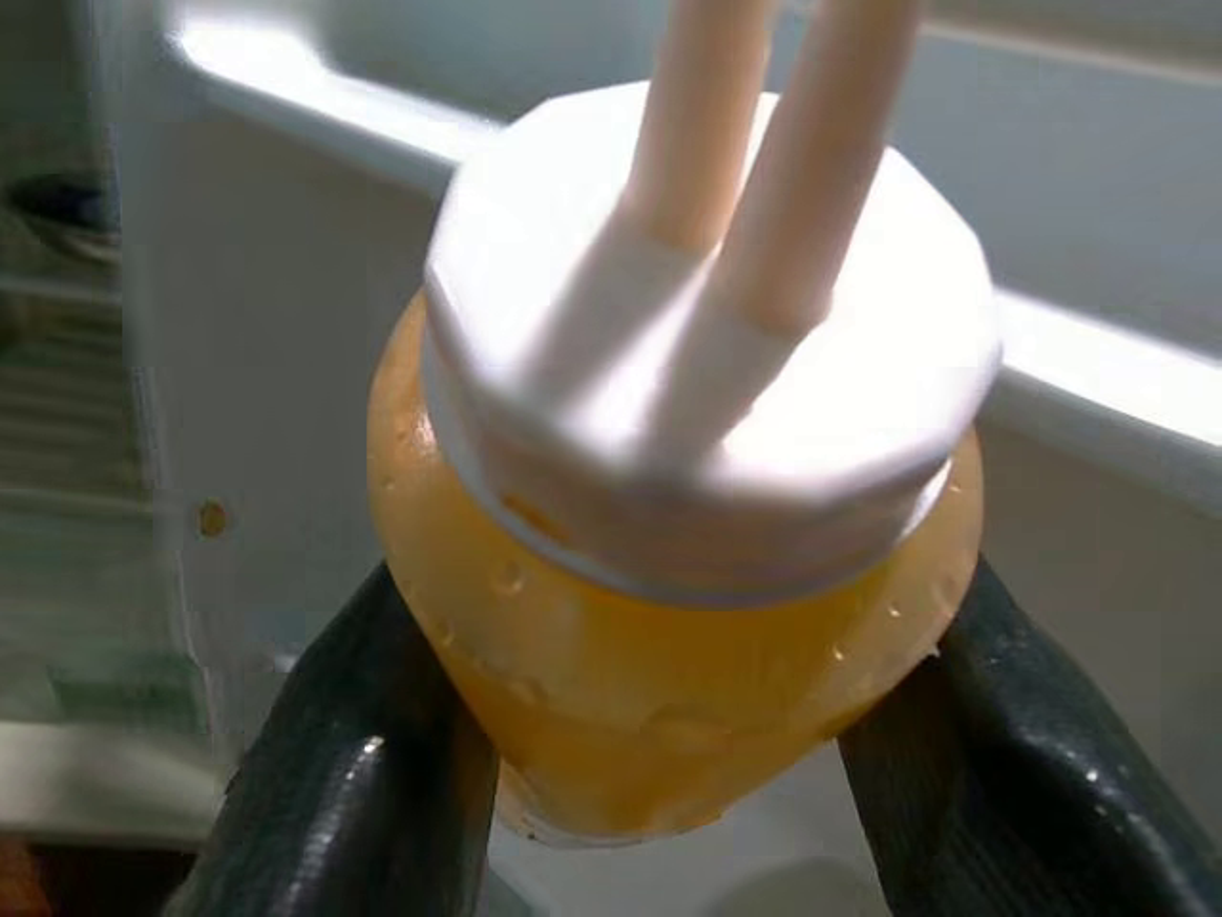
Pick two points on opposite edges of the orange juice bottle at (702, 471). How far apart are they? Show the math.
True size ≈ 5.7 cm
Edges: (592, 94), (788, 765)
Size in the image = sqrt((788 - 592)^2 + (765 - 94)^2) = 699 px
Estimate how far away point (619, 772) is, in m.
0.063
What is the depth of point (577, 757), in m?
0.062
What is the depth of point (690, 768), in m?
0.061
